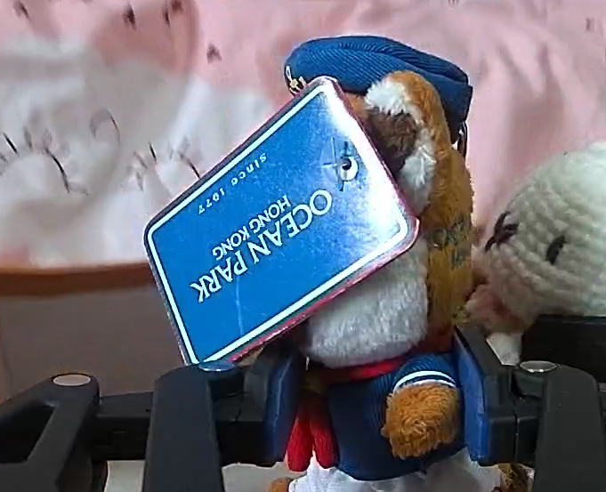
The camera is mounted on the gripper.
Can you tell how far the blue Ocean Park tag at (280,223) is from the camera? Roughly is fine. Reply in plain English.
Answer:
Roughly 122 millimetres from the viewpoint.
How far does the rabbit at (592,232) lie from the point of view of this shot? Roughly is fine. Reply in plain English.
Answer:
That's 159 millimetres.
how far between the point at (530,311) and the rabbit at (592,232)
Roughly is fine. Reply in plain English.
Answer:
Just about 27 millimetres.
